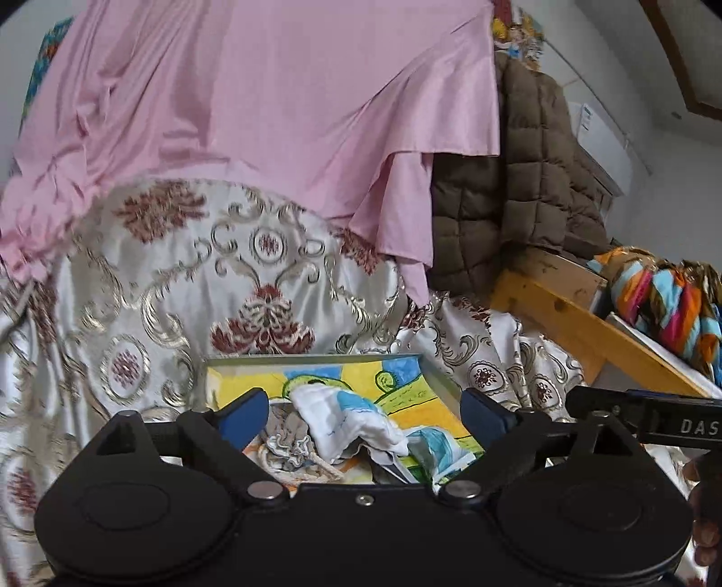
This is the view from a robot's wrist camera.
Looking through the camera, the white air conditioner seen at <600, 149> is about 47.8 inches away.
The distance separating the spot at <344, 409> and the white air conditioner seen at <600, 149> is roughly 68.0 inches.
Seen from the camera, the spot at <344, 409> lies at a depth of 11.8 inches.
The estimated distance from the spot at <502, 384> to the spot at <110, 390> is 20.4 inches.
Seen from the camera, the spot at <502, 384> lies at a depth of 18.4 inches.
